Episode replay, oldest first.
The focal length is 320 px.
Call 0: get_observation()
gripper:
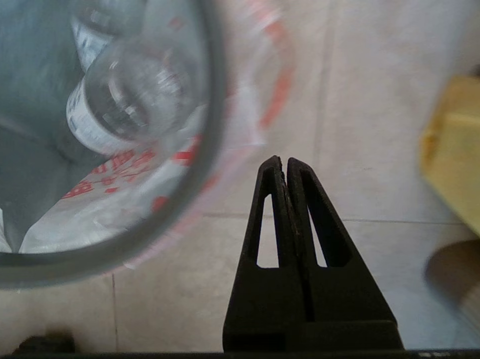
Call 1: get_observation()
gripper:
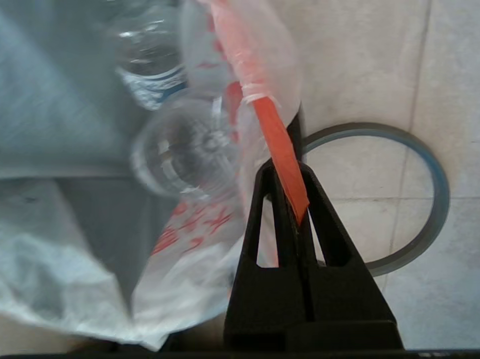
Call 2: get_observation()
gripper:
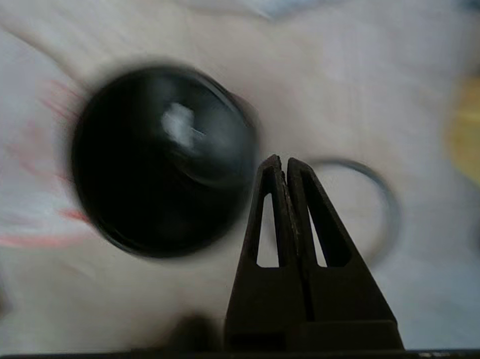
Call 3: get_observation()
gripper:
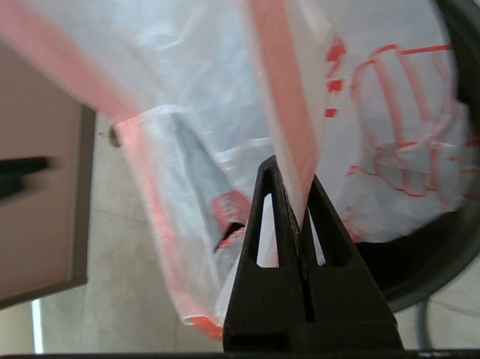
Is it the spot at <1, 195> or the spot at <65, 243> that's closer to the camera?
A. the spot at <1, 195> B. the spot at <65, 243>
A.

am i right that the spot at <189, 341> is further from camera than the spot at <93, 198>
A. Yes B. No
B.

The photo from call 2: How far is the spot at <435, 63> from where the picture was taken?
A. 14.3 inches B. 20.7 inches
B.

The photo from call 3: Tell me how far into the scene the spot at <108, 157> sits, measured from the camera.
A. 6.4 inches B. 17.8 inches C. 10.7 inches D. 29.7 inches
D.

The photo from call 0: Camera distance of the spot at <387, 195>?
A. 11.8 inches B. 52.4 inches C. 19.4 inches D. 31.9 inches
C.

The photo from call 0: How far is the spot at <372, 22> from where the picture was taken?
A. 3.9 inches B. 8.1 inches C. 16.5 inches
C.

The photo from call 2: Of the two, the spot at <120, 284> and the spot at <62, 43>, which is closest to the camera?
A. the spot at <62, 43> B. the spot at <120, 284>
A.

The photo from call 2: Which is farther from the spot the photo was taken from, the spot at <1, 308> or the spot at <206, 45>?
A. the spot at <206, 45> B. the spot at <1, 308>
B.

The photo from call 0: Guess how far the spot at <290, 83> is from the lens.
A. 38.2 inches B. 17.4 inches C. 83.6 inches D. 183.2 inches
B.

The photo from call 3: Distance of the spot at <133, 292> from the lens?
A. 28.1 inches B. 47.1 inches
A.

